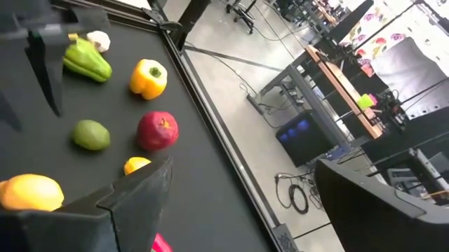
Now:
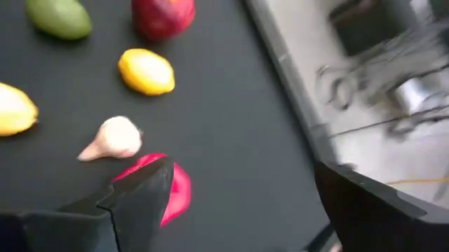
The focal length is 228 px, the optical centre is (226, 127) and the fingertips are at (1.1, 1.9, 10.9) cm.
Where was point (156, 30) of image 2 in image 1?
[153, 145]
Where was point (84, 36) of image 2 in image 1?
[104, 147]
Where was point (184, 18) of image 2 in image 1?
[172, 137]
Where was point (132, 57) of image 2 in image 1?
[135, 162]
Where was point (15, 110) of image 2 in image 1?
[53, 196]
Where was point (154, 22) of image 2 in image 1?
[153, 139]
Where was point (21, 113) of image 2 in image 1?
[56, 198]
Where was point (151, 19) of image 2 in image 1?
[151, 138]
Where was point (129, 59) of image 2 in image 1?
[133, 164]
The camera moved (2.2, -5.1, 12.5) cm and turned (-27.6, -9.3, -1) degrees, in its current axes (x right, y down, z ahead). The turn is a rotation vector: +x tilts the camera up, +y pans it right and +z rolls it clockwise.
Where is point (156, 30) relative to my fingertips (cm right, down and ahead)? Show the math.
Match in image 1: (153, 145)
Lens distortion: small
Corrected for the turn = (153, 145) rotated by (27.6, 9.3, 1) degrees = (189, 30)
Disparity in x = 189 - 156 = 33 px
Pixels from centre = 189 - 226 = -37 px
Depth = (focal length * move right - pixels from centre * move ahead) / disparity = (228 * 2.2 - (-37) * 12.5) / 33 = (501.6 - (-462.5)) / 33 = 964.1 / 33 = 29.2 cm
Right of the camera = (x - centre x) * depth / focal length = (156 - 226) * 29.2 / 228 = -9.0 cm
Down from the camera = (y - centre y) * depth / focal length = (30 - 127) * 29.2 / 228 = -12.4 cm
Offset = (right, down, depth) - fingertips = (-9.0, -12.4, 29.2) - (1.1, 1.9, 10.9) = (-10.1, -14.3, 18.3) cm
Would closing now pinch that exact spot? no
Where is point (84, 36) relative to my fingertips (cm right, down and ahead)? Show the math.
Match in image 1: (104, 147)
Lens distortion: small
Corrected for the turn = (104, 147) rotated by (27.6, 9.3, 1) degrees = (142, 33)
Disparity in x = 142 - 84 = 58 px
Pixels from centre = 142 - 226 = -84 px
Depth = (focal length * move right - pixels from centre * move ahead) / disparity = (228 * 2.2 - (-84) * 12.5) / 58 = (501.6 - (-1050)) / 58 = 1551.6 / 58 = 26.8 cm
Right of the camera: about -16.9 cm
Down from the camera: about -10.9 cm
Offset = (right, down, depth) - fingertips = (-16.9, -10.9, 26.8) - (1.1, 1.9, 10.9) = (-18.0, -12.8, 15.9) cm
Would closing now pinch that exact spot? no
